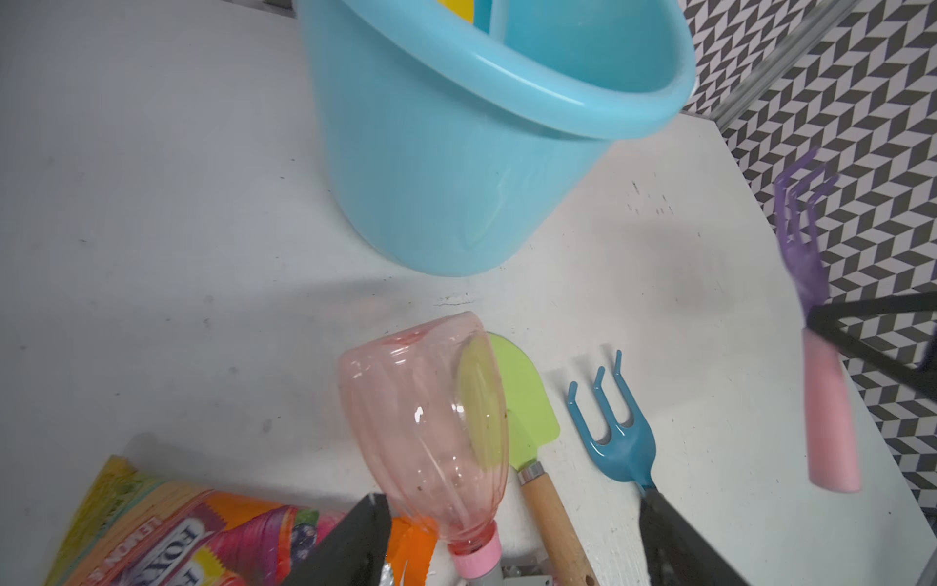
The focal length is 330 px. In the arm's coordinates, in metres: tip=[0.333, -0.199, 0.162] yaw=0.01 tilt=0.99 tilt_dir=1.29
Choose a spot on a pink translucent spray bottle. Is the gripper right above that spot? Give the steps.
Pink translucent spray bottle: at (405, 367)
Where the gripper would land: (424, 490)
Error right in the picture ~ -0.018 m
Error up in the picture ~ 0.052 m
Picture right, in the arm's axes = (cos(yaw), sin(yaw)) = (cos(0.01), sin(0.01)) = (1.000, 0.010)
Picture up, in the arm's axes = (-sin(yaw), cos(yaw)) = (-0.010, 1.000)
Move = error right * picture right + error up * picture up = -0.018 * (1.000, 0.010) + 0.052 * (-0.010, 1.000) = (-0.019, 0.052) m
Goal = tip + move = (0.333, -0.199) + (-0.019, 0.052) = (0.314, -0.147) m
Distance to move = sqrt((-0.019)**2 + 0.052**2) = 0.055 m
Lined up (within 0.02 m)? 0.055 >= 0.02, so no
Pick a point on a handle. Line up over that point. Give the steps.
Handle: at (564, 548)
Where the gripper would land: (424, 490)
Error right in the picture ~ 0.100 m
Error up in the picture ~ -0.032 m
Picture right, in the arm's axes = (cos(yaw), sin(yaw)) = (cos(0.01), sin(0.01)) = (1.000, 0.010)
Picture up, in the arm's axes = (-sin(yaw), cos(yaw)) = (-0.010, 1.000)
Move = error right * picture right + error up * picture up = 0.100 * (1.000, 0.010) + (-0.032) * (-0.010, 1.000) = (0.100, -0.031) m
Goal = tip + move = (0.333, -0.199) + (0.100, -0.031) = (0.433, -0.230) m
Distance to move = sqrt(0.100**2 + (-0.031)**2) = 0.105 m
Lined up before the move (within 0.02 m)? 0.105 >= 0.02, so no
